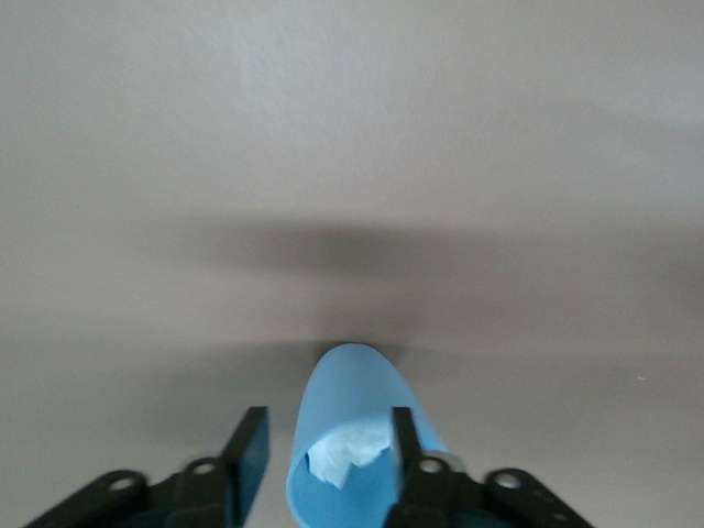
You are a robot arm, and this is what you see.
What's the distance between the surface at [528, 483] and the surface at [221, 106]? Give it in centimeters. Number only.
23.5
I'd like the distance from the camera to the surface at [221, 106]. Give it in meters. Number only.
0.244
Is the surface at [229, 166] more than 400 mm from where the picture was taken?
Nope.
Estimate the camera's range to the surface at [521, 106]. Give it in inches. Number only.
10.2
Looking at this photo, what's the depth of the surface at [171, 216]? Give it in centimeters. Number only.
25.9
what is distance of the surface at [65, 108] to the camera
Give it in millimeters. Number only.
237
